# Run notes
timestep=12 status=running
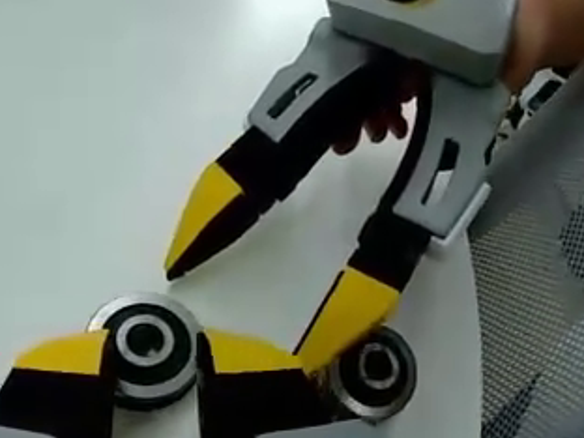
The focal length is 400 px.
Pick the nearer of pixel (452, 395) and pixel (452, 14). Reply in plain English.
Pixel (452, 14) is in front.

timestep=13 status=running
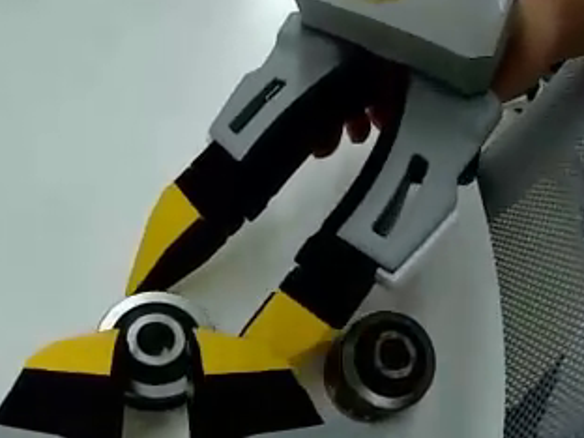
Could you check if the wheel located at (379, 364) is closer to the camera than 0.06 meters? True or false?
false

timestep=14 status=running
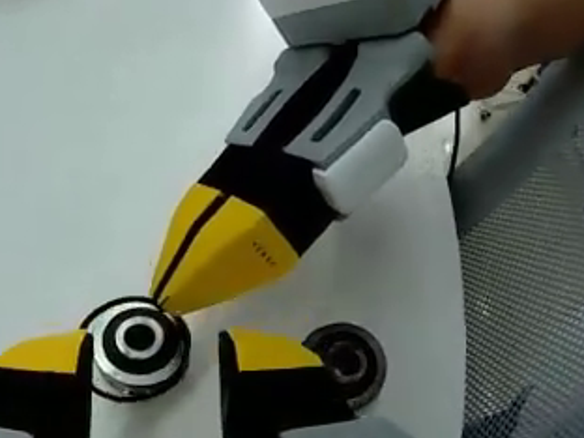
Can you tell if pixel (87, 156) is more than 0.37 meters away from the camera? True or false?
false

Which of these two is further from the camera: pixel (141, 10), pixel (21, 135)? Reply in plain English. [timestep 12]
Pixel (141, 10), it's more distant.

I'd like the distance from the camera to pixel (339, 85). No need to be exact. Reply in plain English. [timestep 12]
0.16 meters or so.

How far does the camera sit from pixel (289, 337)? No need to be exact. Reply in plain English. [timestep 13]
I'd say 0.12 meters.

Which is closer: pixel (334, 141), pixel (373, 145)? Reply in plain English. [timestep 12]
Pixel (334, 141), by the look of it.

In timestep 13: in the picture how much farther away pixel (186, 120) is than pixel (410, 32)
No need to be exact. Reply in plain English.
0.13 meters behind.

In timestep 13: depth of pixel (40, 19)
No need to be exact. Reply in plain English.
I'd say 0.30 meters.

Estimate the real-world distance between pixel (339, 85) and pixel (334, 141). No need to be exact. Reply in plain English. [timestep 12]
It comes to 0.03 meters.

